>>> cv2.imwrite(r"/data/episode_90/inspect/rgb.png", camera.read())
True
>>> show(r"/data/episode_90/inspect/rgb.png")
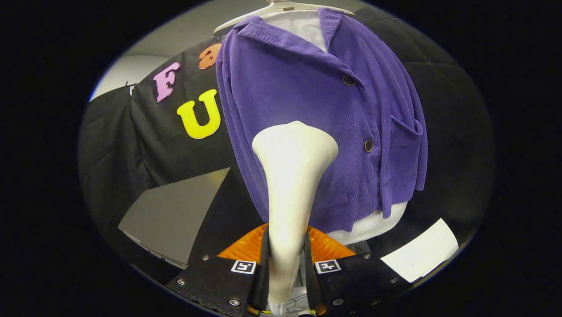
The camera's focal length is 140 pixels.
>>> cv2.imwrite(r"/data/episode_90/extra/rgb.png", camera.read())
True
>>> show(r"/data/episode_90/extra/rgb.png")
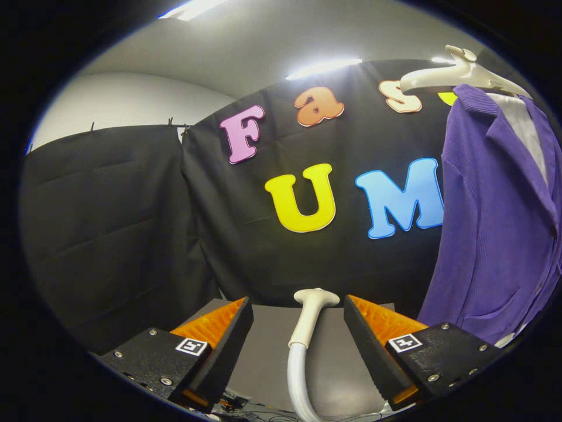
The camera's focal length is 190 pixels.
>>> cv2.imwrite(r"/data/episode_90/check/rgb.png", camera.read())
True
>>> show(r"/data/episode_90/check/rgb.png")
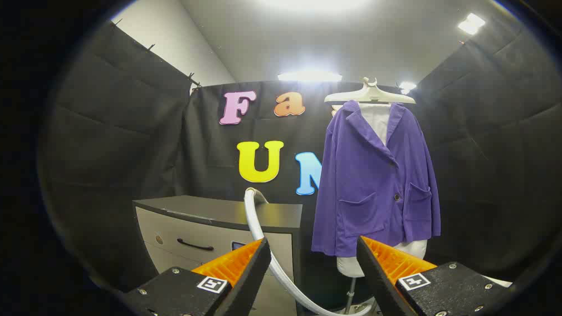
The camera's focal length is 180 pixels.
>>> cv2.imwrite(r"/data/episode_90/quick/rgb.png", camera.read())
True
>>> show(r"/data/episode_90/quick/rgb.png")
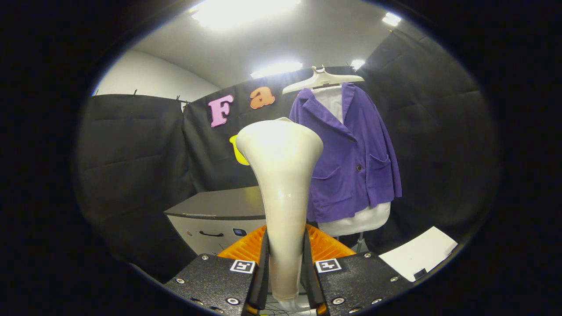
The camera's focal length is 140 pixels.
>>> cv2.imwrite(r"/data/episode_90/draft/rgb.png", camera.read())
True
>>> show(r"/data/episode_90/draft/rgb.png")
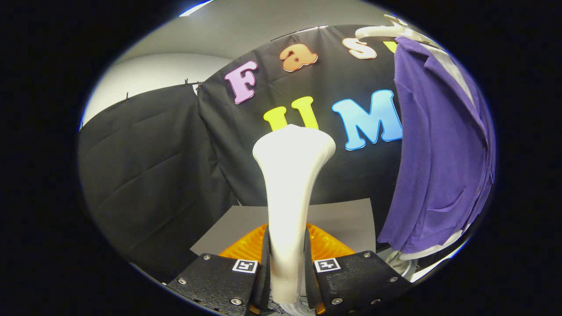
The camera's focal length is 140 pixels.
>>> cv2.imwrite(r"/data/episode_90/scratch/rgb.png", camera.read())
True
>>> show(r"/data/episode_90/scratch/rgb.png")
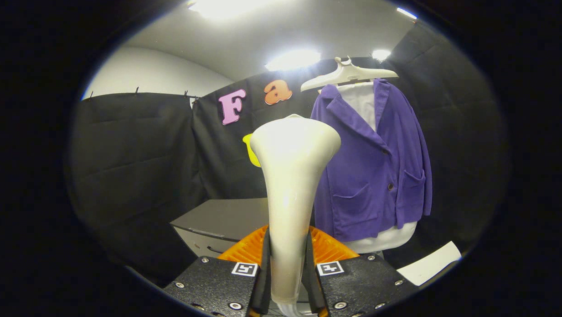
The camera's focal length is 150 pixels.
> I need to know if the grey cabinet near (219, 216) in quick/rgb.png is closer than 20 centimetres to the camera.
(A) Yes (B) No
(B)
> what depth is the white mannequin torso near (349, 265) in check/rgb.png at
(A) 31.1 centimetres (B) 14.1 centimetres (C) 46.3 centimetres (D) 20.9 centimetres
(C)
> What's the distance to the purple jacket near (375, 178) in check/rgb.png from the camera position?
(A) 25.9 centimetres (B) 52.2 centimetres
(B)
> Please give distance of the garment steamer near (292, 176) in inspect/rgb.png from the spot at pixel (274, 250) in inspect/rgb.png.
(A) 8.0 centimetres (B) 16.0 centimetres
(A)
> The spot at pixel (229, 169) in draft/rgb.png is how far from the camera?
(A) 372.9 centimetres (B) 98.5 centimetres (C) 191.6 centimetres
(B)
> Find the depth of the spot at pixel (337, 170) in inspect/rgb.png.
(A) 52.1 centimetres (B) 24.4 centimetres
(B)
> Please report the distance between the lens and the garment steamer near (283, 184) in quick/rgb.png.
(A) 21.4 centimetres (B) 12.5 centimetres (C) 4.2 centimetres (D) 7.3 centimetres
(B)
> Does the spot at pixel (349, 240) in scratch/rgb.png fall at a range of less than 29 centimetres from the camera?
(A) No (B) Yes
(A)
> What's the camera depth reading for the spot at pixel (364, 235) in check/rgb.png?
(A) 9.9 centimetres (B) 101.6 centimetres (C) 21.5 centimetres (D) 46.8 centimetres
(D)
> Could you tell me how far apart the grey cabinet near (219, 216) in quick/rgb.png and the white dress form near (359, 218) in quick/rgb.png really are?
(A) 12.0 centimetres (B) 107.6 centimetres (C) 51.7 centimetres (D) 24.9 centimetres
(C)
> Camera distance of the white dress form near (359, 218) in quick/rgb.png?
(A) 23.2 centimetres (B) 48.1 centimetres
(B)
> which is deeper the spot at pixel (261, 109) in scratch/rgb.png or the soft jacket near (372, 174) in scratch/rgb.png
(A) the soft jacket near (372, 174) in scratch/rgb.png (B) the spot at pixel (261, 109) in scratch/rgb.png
(B)
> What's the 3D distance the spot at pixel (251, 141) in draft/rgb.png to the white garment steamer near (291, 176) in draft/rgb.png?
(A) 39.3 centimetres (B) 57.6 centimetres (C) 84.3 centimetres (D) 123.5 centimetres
(C)
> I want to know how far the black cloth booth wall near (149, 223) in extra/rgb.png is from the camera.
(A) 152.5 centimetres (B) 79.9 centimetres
(B)
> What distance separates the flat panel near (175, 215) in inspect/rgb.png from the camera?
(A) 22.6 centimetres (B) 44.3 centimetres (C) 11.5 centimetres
(A)
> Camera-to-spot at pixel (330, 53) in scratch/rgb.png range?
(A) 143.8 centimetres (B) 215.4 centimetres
(B)
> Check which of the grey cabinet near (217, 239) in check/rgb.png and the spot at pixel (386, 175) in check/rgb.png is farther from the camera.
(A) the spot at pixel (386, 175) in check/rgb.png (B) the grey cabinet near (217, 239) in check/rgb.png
(A)
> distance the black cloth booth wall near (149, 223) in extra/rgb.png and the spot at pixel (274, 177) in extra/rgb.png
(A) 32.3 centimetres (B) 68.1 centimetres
(B)
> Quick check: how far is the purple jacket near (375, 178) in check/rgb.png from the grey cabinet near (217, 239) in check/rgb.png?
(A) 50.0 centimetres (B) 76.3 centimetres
(A)
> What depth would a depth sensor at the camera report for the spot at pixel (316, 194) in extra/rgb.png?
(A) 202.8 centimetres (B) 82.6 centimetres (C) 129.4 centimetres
(B)
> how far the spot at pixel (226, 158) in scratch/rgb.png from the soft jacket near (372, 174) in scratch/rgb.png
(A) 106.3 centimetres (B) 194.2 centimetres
(A)
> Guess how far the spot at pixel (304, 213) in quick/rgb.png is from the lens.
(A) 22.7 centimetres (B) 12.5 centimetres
(B)
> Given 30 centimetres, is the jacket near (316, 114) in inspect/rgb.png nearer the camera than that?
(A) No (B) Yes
(B)
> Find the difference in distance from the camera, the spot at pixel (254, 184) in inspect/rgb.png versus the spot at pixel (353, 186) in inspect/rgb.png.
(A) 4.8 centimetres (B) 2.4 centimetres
(A)
